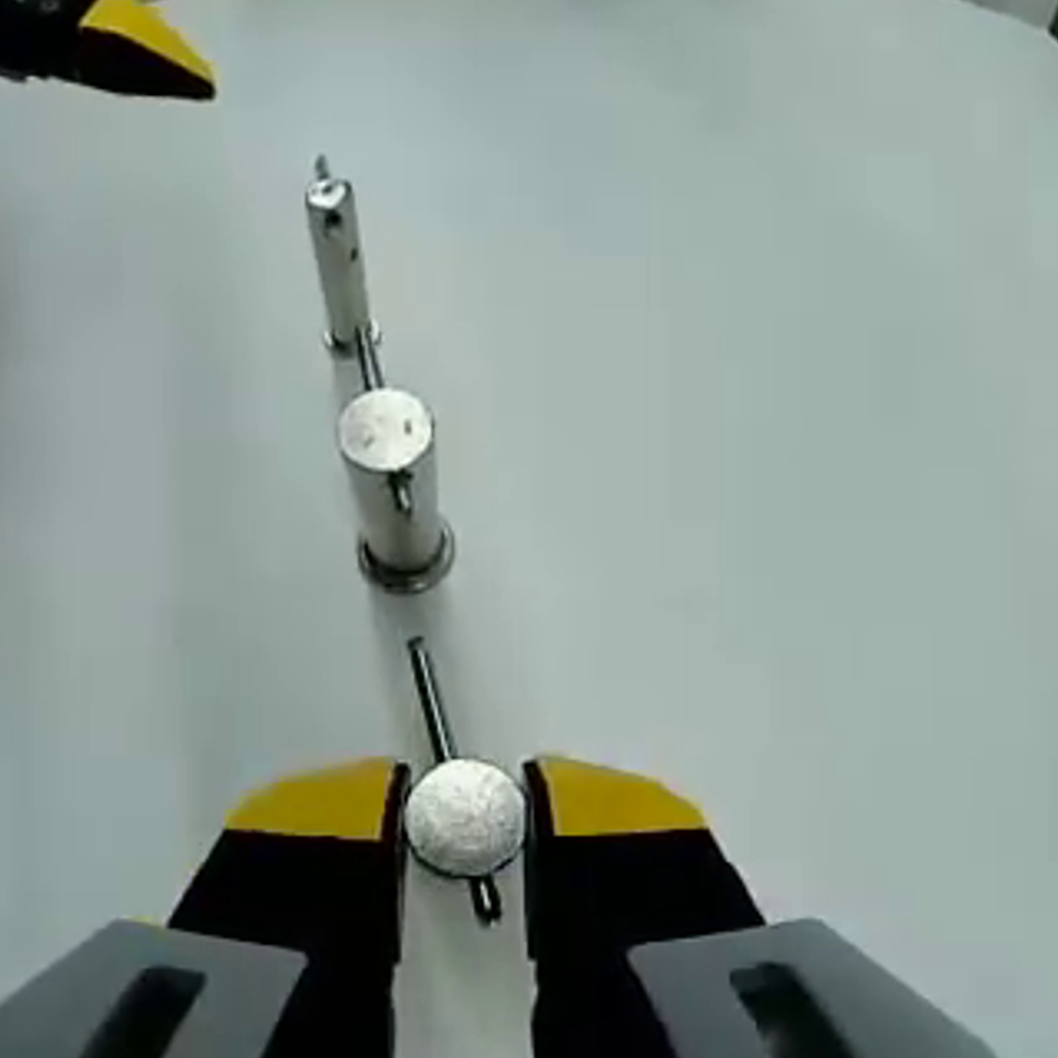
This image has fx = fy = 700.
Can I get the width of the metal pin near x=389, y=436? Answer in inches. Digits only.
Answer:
0.7
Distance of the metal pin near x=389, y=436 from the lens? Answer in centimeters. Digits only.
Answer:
13.8
